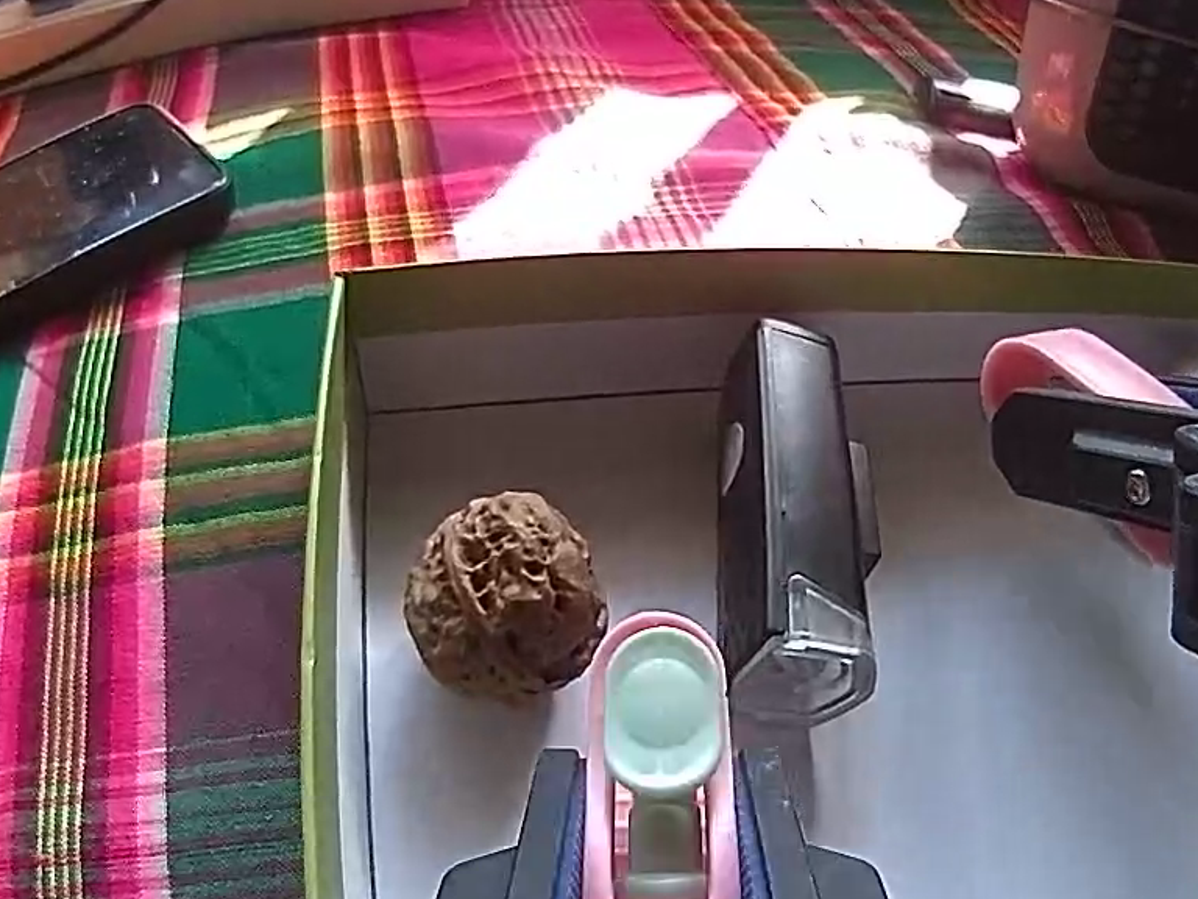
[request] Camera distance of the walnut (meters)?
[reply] Looks like 0.126 m.
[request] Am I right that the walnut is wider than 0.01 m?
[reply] Yes.
